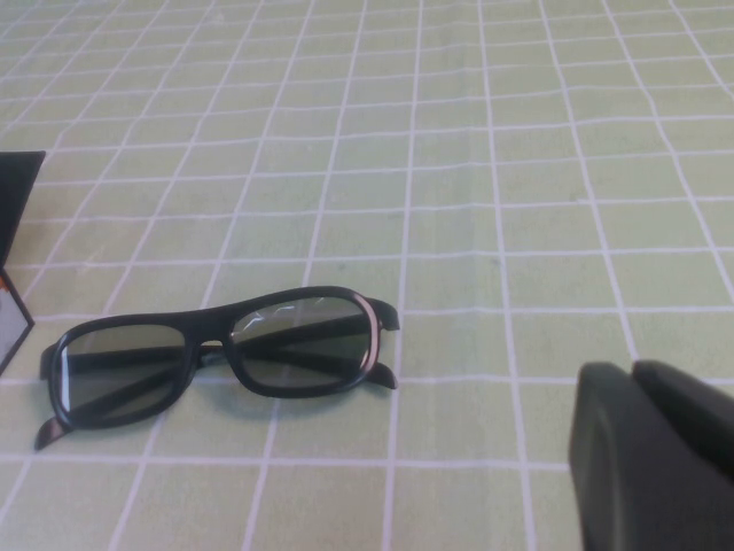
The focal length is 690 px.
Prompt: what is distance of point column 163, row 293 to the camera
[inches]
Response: I'd say 14.6 inches.

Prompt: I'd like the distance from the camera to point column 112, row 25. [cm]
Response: That's 68.1 centimeters.

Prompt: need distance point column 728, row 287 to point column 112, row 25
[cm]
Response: It's about 60.2 centimeters.

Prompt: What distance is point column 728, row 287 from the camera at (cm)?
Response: About 32.6 centimeters.

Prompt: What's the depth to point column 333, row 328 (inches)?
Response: 12.4 inches from the camera.

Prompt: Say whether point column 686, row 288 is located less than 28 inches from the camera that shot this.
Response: yes

